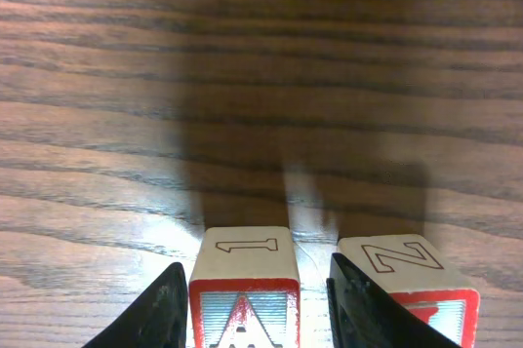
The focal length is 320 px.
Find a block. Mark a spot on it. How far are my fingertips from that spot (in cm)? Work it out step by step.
Where the fingertips would meet: pixel (249, 287), depth ≈ 9.5 cm
Block: pixel (245, 283), depth ≈ 8.1 cm
Ahead = object depth − fingertip depth = 8.1 − 9.5 = -1.4 cm
Right of the fingertips ≈ -0.1 cm
Down from the fingertips ≈ -0.6 cm
Distance = √(ahead² + right² + down²) = √((-1.4)² + (-0.1)² + (-0.6)²) = 1.5 cm
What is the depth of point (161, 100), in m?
0.099
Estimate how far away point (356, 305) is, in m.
0.073
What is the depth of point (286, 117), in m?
0.100
